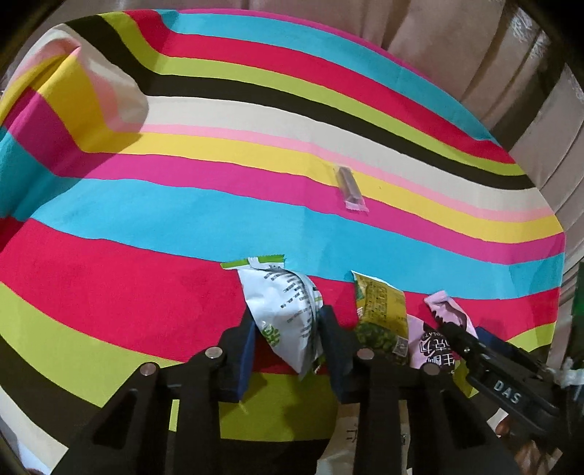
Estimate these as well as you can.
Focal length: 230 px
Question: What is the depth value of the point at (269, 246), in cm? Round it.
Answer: Around 16 cm

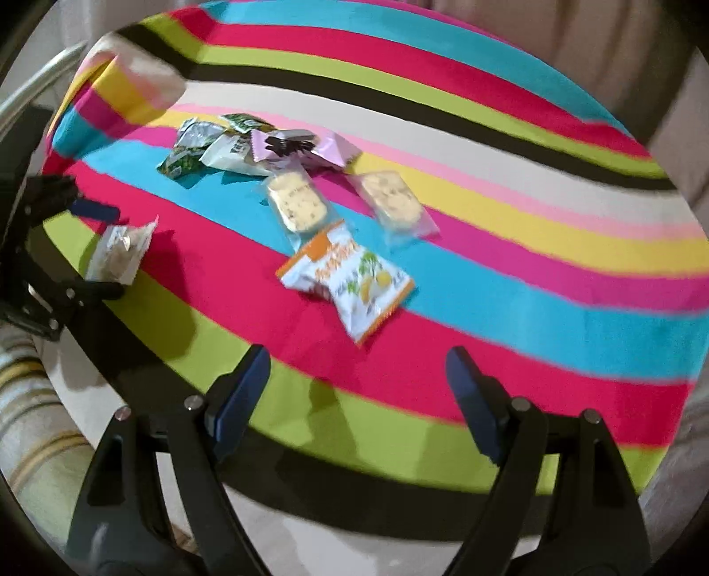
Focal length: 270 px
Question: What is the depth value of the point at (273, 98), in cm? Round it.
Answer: Around 29 cm

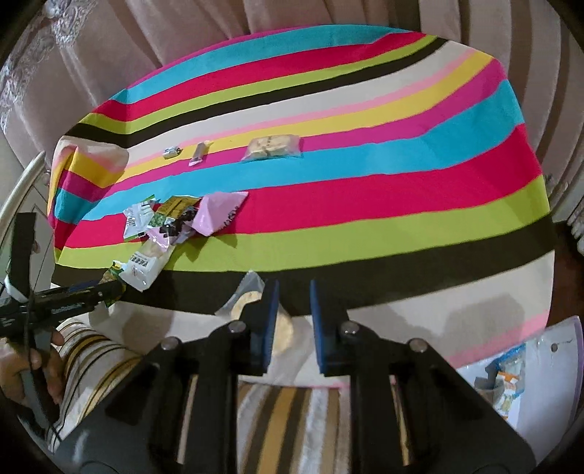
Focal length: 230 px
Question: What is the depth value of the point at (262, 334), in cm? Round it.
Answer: Around 8 cm

